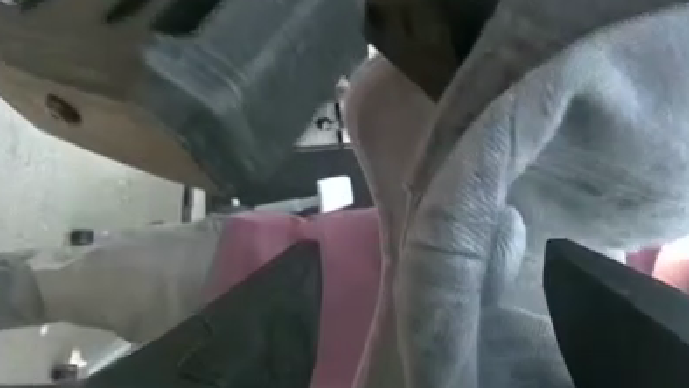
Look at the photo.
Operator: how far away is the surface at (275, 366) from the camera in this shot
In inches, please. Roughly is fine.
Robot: 3 inches
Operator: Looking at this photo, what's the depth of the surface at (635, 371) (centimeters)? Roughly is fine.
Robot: 7 centimeters
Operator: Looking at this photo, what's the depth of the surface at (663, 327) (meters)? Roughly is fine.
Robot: 0.07 meters
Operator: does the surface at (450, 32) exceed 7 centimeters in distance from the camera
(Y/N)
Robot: Y
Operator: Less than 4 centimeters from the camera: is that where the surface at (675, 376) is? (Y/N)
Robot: N
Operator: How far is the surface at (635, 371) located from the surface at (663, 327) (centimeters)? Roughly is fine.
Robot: 1 centimeter
